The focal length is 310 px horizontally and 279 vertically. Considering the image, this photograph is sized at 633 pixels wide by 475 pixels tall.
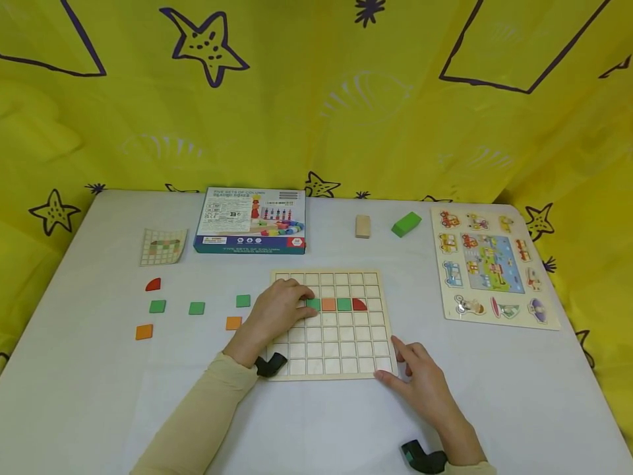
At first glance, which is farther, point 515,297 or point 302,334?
point 515,297

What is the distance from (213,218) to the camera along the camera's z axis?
25.47 inches

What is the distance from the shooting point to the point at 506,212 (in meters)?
0.741

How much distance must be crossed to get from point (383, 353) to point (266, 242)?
1.045ft

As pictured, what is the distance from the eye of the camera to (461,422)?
0.434 metres

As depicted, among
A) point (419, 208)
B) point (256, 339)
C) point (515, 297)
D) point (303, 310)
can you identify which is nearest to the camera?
point (256, 339)

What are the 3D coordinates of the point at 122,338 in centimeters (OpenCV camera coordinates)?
(-33.3, 19.3, 53.3)

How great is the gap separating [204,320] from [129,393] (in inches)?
6.23

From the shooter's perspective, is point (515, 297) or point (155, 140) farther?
point (515, 297)

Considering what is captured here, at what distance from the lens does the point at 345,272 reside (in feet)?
2.064

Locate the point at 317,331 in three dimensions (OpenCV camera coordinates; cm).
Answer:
(0.1, 18.9, 56.1)

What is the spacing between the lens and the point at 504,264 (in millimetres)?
658

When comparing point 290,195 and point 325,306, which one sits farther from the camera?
point 290,195

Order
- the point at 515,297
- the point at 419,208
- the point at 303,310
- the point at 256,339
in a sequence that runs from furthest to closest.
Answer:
the point at 419,208 > the point at 515,297 > the point at 303,310 > the point at 256,339

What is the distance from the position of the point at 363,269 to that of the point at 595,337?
42.4cm

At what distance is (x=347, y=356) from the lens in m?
0.539

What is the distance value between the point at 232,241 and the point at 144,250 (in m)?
0.179

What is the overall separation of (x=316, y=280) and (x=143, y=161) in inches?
16.97

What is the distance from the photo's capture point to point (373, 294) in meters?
0.605

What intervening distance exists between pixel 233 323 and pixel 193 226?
25.3cm

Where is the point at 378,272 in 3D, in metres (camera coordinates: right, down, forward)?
(0.126, 0.079, 0.633)

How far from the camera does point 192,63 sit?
41.8 centimetres

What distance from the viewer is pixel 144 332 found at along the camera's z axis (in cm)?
54.2
